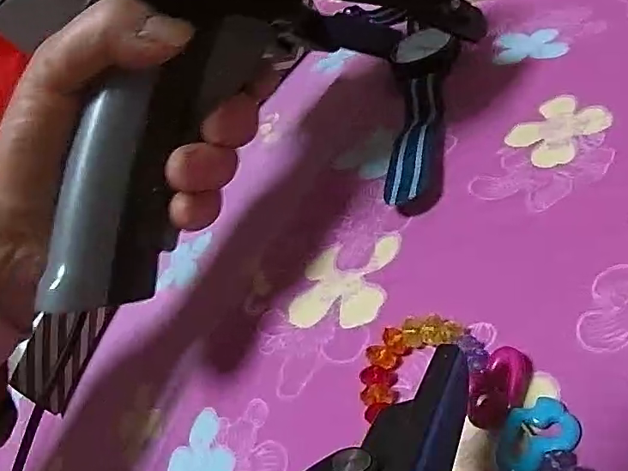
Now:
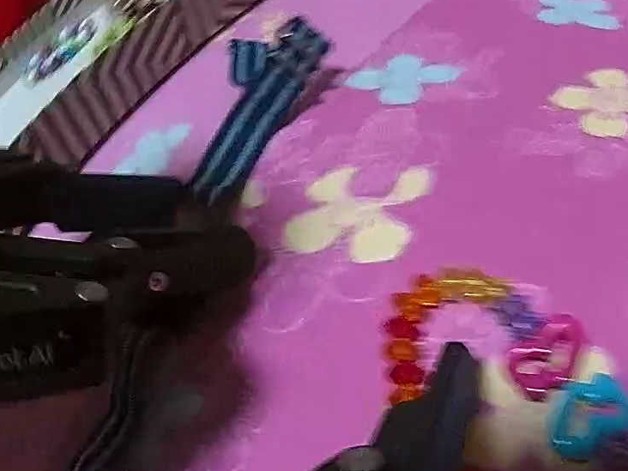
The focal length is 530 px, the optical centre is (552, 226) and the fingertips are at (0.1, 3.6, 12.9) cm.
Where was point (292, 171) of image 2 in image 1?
[291, 258]
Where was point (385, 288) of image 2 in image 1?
[365, 345]
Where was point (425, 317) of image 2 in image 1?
[397, 363]
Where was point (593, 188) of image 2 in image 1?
[542, 219]
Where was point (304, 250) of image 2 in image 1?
[304, 325]
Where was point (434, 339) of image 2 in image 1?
[401, 382]
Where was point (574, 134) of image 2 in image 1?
[525, 171]
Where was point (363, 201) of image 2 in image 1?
[347, 273]
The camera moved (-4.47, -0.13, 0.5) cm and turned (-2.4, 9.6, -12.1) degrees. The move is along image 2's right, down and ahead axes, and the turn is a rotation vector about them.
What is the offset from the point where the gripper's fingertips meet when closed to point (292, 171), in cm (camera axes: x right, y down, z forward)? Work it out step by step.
Match in image 1: (291, 258)
Lens distortion: significant, but it mostly cancels in the depth
With the camera's turn undone = (291, 258) rotated by (2.4, -9.6, 12.1) degrees = (171, 167)
Disparity in x = 171 - 292 = -121 px
Pixels from centre = 171 - 552 = -381 px
Depth = (focal length * move right - pixels from centre * move ahead) / disparity = (530 * (-4.47) - (-381) * 0.5) / (-121) = (-2369.1 - (-190.5)) / (-121) = -2178.6 / (-121) = 18.0 cm
Right of the camera ~ -9.7 cm
Down from the camera ~ -2.1 cm
From the fingertips = (right, down, depth) - fingertips = (-9.7, -2.1, 18.0) - (0.1, 3.6, 12.9) = (-9.8, -5.7, 5.1) cm
If I closed now, would that point be between the fingertips? no
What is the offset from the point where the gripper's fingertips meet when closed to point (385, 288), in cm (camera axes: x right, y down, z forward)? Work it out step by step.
Match in image 1: (365, 345)
Lens distortion: significant, but it mostly cancels in the depth
With the camera's turn undone = (365, 345) rotated by (2.4, -9.6, 12.1) degrees = (239, 276)
Disparity in x = 239 - 385 = -146 px
Pixels from centre = 239 - 552 = -313 px
Depth = (focal length * move right - pixels from centre * move ahead) / disparity = (530 * (-4.47) - (-313) * 0.5) / (-146) = (-2369.1 - (-156.5)) / (-146) = -2212.6 / (-146) = 15.2 cm
Right of the camera = (x - centre x) * depth / focal length = (385 - 552) * 15.2 / 530 = -4.8 cm
Down from the camera = (y - centre y) * depth / focal length = (288 - 226) * 15.2 / 530 = 1.8 cm
From the fingertips = (right, down, depth) - fingertips = (-4.8, 1.8, 15.2) - (0.1, 3.6, 12.9) = (-4.9, -1.8, 2.3) cm
If I closed now, would that point be between the fingertips? no
